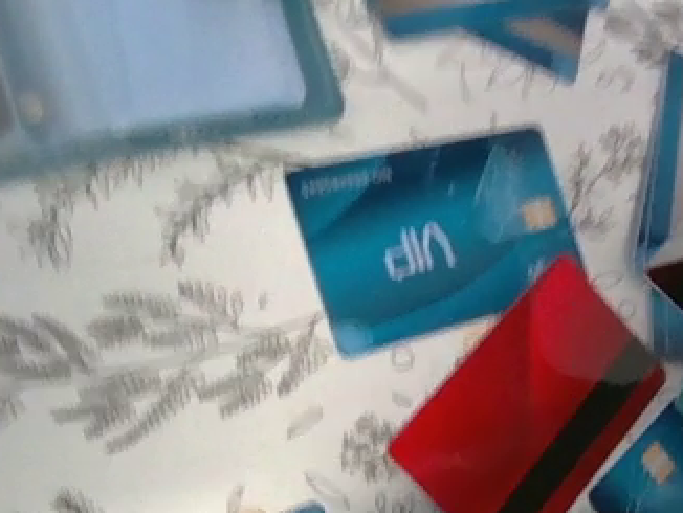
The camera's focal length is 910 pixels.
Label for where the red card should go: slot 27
I'd like to know the width of the blue VIP card at x=430, y=239. (Unit: inches) Roughly is fine. Number only.
2
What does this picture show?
Several plastic cards, mostly blue with one red, are spread on a white surface with a grey leafy pattern.
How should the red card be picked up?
Gently, by its edges.
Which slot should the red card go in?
Slot 27.
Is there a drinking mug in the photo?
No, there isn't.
